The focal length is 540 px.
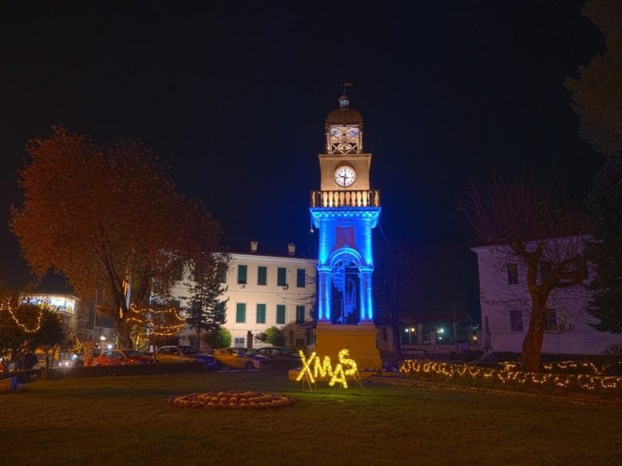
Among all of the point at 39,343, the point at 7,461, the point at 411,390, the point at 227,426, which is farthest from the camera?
the point at 39,343

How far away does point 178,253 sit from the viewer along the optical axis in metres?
27.5

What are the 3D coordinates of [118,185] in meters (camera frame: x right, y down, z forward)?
(-8.87, -2.21, 24.94)

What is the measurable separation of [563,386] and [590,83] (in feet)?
28.1

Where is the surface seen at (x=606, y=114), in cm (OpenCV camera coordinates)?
(836, -335, 1527)

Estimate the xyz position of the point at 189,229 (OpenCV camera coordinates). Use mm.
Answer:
(-6208, -165, 27583)

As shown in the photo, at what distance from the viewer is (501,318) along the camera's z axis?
37053 mm

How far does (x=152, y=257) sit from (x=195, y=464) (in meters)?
20.0

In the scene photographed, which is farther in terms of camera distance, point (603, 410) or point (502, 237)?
point (502, 237)

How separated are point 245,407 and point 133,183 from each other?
52.7 ft

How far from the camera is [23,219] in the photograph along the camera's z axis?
80.5 feet

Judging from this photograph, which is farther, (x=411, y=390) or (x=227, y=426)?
(x=411, y=390)

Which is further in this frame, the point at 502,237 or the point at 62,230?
the point at 62,230

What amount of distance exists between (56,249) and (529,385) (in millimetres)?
20251

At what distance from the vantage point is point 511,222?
19.2m

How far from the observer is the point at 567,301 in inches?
1290

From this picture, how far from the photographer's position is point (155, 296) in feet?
110

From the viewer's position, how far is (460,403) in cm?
1368

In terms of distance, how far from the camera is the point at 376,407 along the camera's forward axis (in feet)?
41.8

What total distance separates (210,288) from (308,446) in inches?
1497

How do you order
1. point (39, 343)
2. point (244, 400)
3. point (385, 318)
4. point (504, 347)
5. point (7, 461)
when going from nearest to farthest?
point (7, 461) → point (244, 400) → point (39, 343) → point (504, 347) → point (385, 318)

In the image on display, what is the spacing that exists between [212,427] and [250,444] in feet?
5.16

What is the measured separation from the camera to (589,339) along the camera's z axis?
33.6m
